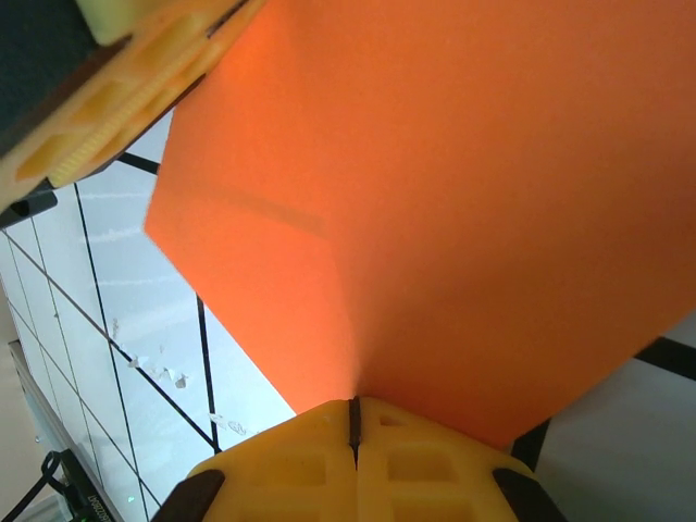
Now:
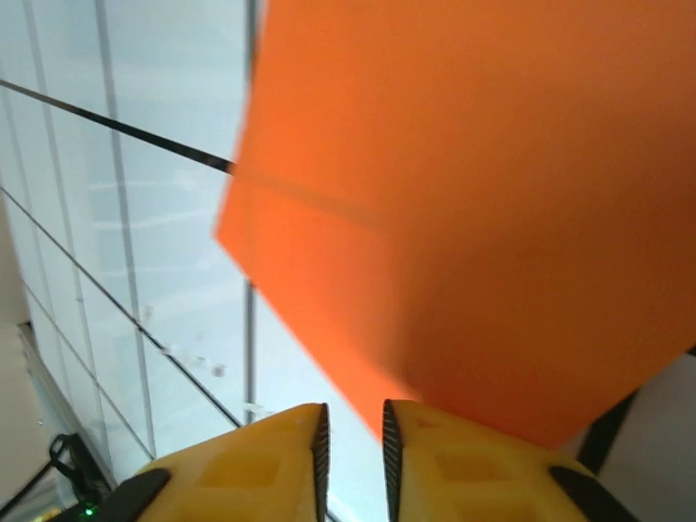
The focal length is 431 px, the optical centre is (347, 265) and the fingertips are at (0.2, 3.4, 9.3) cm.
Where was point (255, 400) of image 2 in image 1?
[214, 411]
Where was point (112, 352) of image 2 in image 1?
[89, 367]
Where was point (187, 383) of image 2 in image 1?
[157, 395]
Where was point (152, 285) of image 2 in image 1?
[116, 298]
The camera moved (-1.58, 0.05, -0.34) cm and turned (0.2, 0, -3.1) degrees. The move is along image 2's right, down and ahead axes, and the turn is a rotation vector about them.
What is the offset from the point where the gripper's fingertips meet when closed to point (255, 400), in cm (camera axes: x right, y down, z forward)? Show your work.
Same point in image 1: (214, 411)
Lens distortion: small
Without the rotation = (214, 411) rotated by (-0.2, 0, 3.1) degrees = (206, 405)
Disparity in x = 206 - 255 = -49 px
Pixels from centre = 206 - 347 = -141 px
Depth = (focal length * move right - pixels from centre * move ahead) / disparity = (431 * (-1.58) - (-141) * (-0.34)) / (-49) = (-680.98 - 47.94) / (-49) = -728.92 / (-49) = 14.9 cm
Right of the camera = (x - centre x) * depth / focal length = (255 - 347) * 14.9 / 431 = -3.2 cm
Down from the camera = (y - centre y) * depth / focal length = (400 - 265) * 14.9 / 431 = 4.7 cm
From the fingertips = (right, down, depth) - fingertips = (-3.2, 4.7, 14.9) - (0.2, 3.4, 9.3) = (-3.4, 1.3, 5.6) cm
Would the fingertips close on that exact spot? no
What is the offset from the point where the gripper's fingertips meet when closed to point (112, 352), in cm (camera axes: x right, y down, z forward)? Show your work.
Same point in image 1: (89, 367)
Lens distortion: small
Without the rotation = (89, 367) rotated by (-0.2, 0, 3.1) degrees = (84, 354)
Disparity in x = 84 - 112 = -28 px
Pixels from centre = 84 - 347 = -263 px
Depth = (focal length * move right - pixels from centre * move ahead) / disparity = (431 * (-1.58) - (-263) * (-0.34)) / (-28) = (-680.98 - 89.42) / (-28) = -770.4 / (-28) = 27.5 cm
Right of the camera ≈ -15.2 cm
Down from the camera ≈ 5.6 cm
From the fingertips = (right, down, depth) - fingertips = (-15.2, 5.6, 27.5) - (0.2, 3.4, 9.3) = (-15.4, 2.2, 18.2) cm
Would the fingertips close on that exact spot? no
